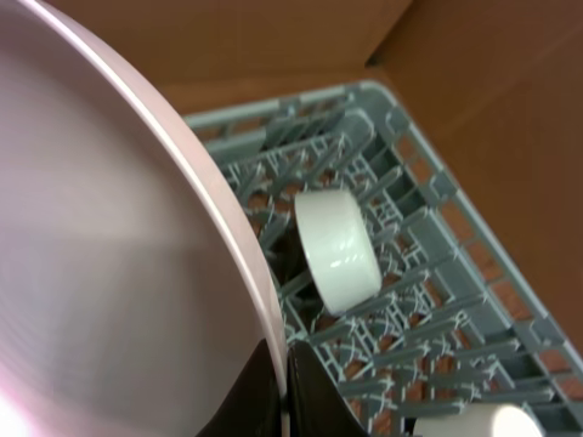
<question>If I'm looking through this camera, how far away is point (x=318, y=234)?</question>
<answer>about 31.2 cm</answer>
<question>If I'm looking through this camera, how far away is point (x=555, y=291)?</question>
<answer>about 55.8 cm</answer>
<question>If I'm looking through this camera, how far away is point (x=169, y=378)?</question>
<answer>about 11.6 cm</answer>
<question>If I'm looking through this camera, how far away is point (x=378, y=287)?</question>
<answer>about 34.0 cm</answer>
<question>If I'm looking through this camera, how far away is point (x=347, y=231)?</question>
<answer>about 31.4 cm</answer>
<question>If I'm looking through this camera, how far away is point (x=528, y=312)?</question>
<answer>about 42.0 cm</answer>
